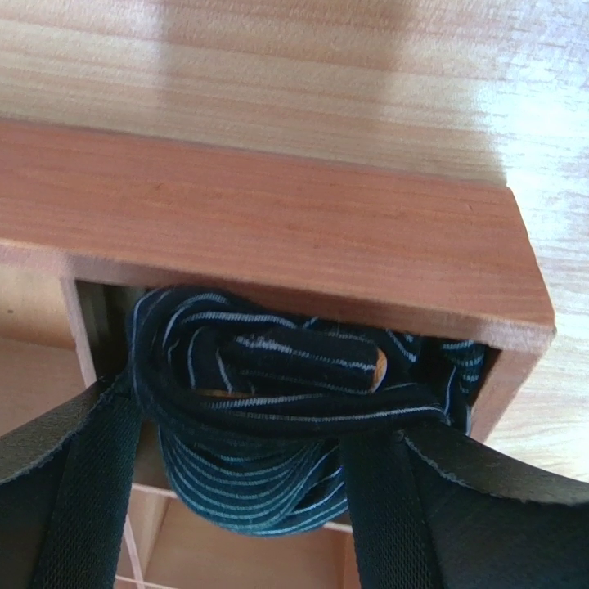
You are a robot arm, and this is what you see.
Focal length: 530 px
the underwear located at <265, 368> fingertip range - 5 cm
